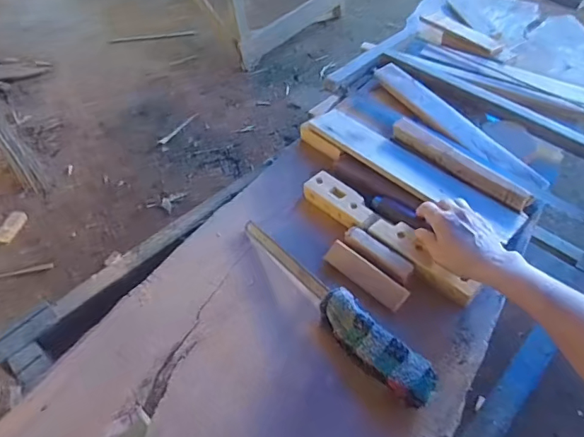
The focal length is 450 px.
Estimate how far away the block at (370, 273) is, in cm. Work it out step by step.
Edges: (328, 249), (403, 303)
Real size ≈ 12.0 cm
Size in pixels = √((403 − 328)² + (303 − 249)²) = 92 px
Depth = focal length × real size ÷ size in pixels = 450 × 12.0 ÷ 92 = 58.7 cm
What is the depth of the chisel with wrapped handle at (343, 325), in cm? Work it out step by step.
Edges: (245, 230), (432, 396)
Real size ≈ 30.9 cm
Size in pixels = √((432 − 245)² + (396 − 230)²) = 250 px
Depth = focal length × real size ÷ size in pixels = 450 × 30.9 ÷ 250 = 55.6 cm
